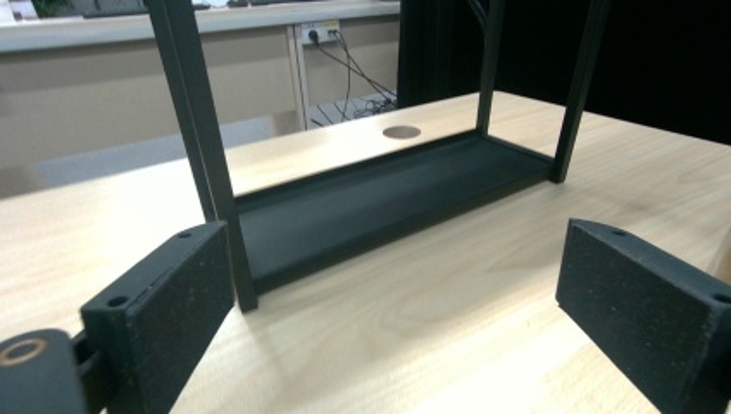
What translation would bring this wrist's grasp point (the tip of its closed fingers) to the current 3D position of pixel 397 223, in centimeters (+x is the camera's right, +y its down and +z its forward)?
(1.7, 0.6, 20.0)

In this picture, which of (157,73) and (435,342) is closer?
(435,342)

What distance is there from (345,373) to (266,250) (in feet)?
0.42

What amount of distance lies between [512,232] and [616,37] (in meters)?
0.90

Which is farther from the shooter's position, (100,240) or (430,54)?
(430,54)

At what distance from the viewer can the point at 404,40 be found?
1.53 m

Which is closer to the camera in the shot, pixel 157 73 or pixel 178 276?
pixel 178 276

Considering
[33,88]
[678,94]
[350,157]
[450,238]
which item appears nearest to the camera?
[450,238]

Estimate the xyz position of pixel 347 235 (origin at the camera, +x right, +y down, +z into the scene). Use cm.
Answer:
(-1.5, 2.3, 31.2)

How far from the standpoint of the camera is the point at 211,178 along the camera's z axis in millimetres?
205

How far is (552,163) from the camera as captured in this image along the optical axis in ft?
1.32

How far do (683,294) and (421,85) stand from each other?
1.65 m

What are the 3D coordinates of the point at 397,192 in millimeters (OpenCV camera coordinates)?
(32, -15, 372)

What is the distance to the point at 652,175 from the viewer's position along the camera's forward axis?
0.39 m

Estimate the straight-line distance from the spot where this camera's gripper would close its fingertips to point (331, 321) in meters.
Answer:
0.15

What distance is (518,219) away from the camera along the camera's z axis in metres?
0.33

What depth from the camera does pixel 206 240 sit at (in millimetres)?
82

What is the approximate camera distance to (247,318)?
0.817 ft

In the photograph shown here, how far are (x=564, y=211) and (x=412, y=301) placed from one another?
0.18 m

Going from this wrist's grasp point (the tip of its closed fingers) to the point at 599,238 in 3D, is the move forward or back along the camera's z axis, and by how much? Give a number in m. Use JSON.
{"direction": "back", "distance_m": 0.031}

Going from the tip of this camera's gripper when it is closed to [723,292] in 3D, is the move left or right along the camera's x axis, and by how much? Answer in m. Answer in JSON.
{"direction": "right", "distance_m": 0.050}

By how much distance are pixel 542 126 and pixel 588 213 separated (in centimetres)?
25.0

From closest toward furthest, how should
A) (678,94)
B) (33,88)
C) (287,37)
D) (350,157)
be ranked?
1. (350,157)
2. (678,94)
3. (33,88)
4. (287,37)

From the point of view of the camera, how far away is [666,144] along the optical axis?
461mm

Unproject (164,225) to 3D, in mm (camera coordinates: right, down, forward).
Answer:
(-193, 17, 360)

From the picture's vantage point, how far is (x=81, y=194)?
0.43 meters

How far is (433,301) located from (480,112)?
11.91 inches
